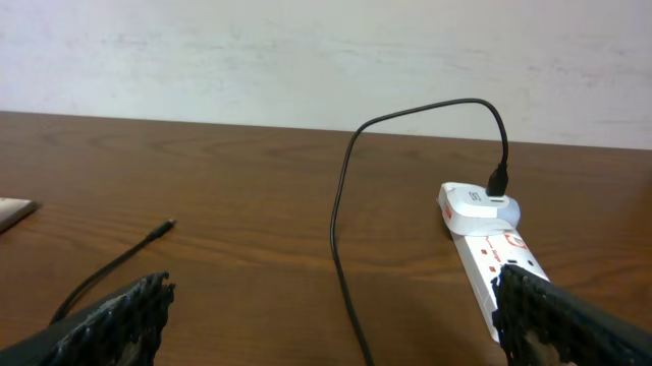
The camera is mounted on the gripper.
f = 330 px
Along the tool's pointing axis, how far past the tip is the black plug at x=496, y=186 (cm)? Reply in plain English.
Close to 24.4 centimeters.
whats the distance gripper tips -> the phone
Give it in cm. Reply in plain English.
Distance is 44.5 centimeters.
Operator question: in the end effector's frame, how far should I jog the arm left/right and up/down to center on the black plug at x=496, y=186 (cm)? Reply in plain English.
It's 18.2 centimeters to the right and 7.8 centimeters down in the gripper's frame.
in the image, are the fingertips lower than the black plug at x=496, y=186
Yes.
